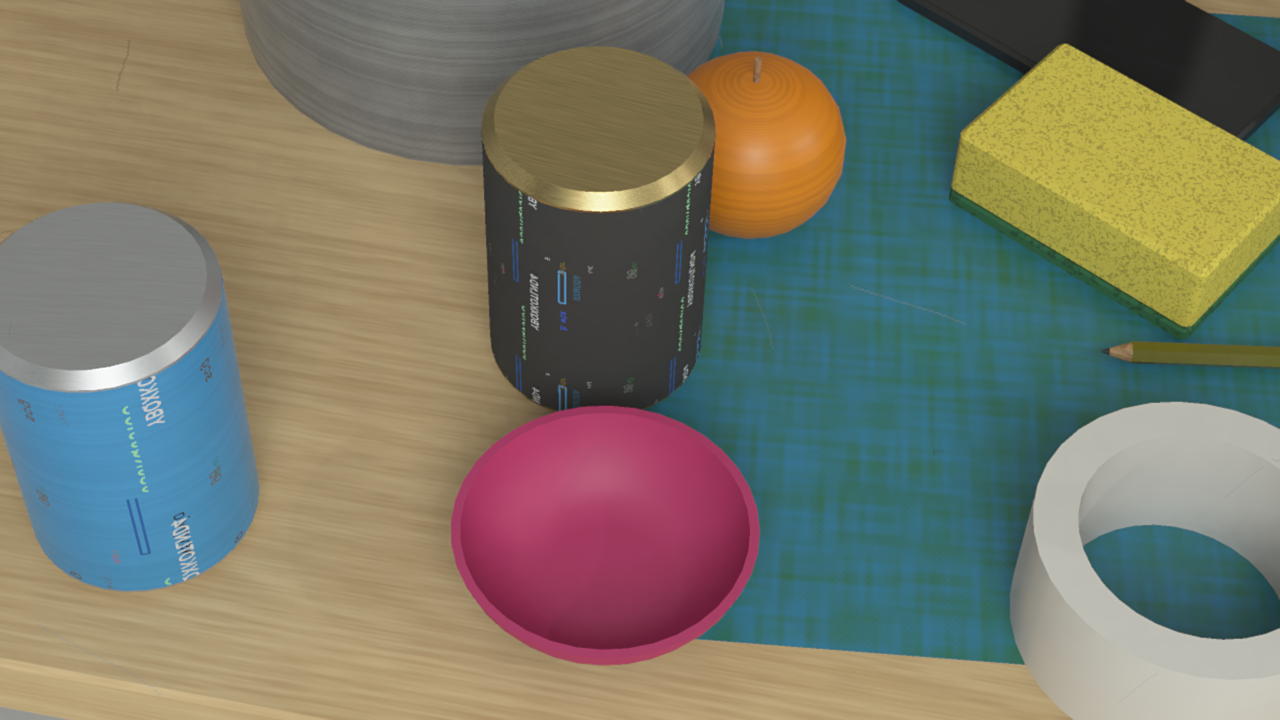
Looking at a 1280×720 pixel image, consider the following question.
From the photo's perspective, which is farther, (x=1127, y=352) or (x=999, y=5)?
(x=999, y=5)

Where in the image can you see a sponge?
(1120, 189)

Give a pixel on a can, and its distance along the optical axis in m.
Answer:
[597,227], 0.686 m

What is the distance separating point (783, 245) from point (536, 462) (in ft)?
0.48

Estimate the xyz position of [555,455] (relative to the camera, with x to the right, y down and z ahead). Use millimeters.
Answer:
(-28, 31, 731)

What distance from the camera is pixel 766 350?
0.79 metres

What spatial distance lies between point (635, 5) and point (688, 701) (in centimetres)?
25.9

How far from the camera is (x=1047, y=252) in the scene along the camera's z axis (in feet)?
2.66

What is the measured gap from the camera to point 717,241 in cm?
81.8

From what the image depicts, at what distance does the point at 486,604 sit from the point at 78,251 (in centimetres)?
16.1

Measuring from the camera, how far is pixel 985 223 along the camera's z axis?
82.7cm

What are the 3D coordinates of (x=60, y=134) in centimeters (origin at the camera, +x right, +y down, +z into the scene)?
(-22.0, -8.6, 84.6)

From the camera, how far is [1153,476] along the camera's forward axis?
719mm

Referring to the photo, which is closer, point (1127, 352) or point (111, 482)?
point (111, 482)

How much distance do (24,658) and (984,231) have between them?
372 millimetres

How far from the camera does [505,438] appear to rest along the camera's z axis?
72.0 cm

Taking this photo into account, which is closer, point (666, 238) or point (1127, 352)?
point (666, 238)

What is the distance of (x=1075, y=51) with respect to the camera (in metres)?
0.83

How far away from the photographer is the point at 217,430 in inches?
26.65
